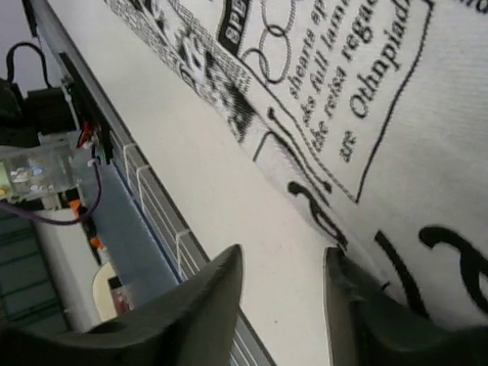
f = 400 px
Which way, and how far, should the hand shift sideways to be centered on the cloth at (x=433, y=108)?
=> 1.4 in right
